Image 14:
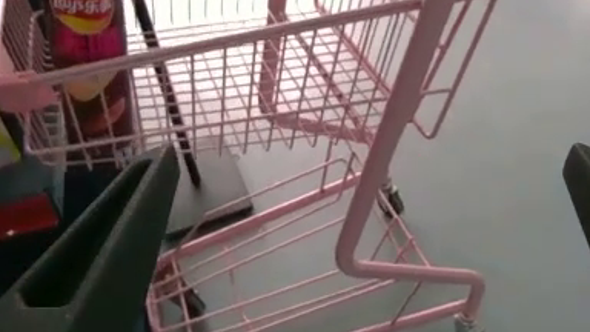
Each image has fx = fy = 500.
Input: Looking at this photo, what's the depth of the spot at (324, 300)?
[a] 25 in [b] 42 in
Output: b
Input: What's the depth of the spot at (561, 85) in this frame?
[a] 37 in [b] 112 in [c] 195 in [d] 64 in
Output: d
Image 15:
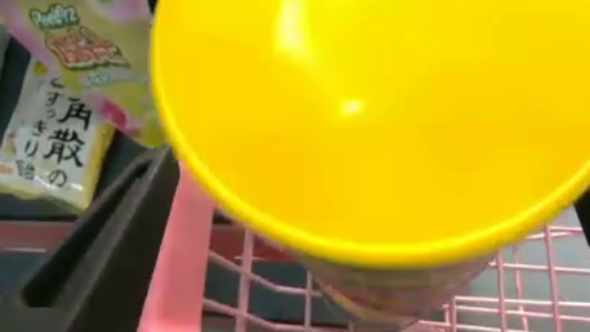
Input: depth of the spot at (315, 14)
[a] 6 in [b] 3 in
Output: b
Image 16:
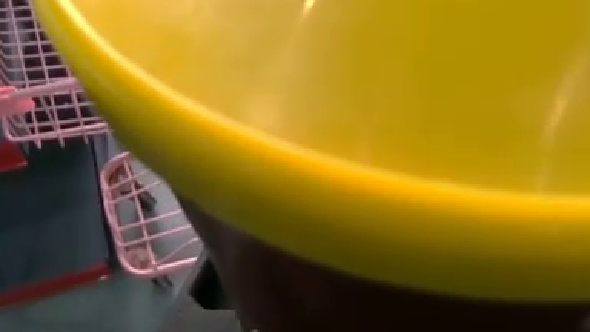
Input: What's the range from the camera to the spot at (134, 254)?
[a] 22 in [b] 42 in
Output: b
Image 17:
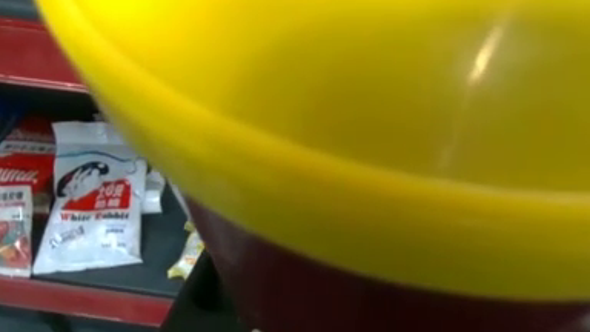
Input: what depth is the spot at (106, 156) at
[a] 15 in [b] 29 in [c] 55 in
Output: b
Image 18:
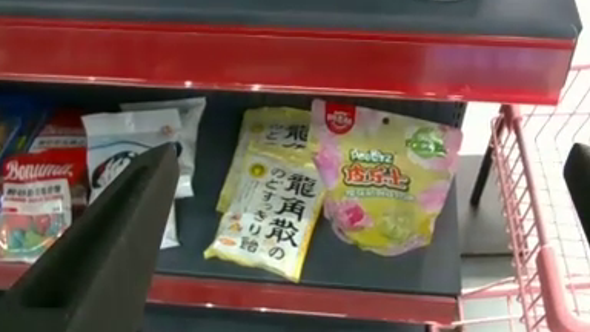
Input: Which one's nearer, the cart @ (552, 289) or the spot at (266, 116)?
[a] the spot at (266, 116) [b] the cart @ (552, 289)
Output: b
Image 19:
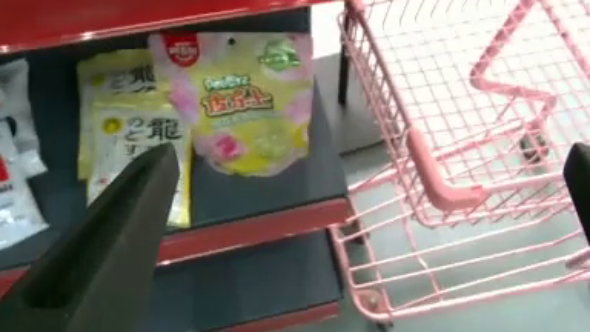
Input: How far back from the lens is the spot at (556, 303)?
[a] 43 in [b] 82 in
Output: a
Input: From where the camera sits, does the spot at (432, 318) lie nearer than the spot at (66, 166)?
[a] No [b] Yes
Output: a
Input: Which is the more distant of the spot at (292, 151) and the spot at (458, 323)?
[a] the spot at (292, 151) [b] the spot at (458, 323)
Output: b
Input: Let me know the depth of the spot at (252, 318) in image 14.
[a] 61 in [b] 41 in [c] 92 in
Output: b
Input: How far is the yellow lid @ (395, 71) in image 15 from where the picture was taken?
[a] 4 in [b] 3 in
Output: b
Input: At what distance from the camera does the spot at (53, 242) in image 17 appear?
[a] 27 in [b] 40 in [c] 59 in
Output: a
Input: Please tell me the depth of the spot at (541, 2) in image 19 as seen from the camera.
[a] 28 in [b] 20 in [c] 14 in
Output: a
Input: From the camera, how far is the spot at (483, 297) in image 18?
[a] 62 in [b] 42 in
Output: b
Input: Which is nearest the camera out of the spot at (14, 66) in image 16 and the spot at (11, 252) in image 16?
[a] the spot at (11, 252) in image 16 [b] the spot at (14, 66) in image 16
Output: b
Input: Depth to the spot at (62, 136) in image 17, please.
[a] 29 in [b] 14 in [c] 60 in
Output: a
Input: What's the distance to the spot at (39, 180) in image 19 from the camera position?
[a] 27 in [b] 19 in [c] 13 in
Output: a
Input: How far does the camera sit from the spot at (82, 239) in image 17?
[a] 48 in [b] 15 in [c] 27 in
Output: c
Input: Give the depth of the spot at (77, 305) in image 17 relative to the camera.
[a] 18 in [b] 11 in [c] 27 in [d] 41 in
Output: c
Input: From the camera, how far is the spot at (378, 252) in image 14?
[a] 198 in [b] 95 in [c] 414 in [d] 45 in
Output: d
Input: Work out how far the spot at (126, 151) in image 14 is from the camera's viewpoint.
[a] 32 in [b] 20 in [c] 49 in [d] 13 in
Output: b
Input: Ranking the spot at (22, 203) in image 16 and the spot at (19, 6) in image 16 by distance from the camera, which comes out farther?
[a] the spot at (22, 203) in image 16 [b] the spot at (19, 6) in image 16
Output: a
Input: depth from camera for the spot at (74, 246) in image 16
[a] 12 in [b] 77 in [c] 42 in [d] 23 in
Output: c
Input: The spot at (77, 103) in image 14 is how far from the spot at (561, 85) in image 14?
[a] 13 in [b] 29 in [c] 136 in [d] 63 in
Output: d
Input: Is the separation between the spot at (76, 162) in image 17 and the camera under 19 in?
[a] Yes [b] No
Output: b
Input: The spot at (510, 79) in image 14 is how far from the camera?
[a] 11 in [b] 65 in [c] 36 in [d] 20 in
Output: b
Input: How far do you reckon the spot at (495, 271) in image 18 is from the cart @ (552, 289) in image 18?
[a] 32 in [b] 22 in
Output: a
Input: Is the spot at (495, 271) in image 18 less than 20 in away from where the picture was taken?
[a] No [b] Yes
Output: a
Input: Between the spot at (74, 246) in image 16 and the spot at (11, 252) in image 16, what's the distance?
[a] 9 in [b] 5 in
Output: b
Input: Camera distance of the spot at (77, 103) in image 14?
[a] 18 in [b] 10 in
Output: a
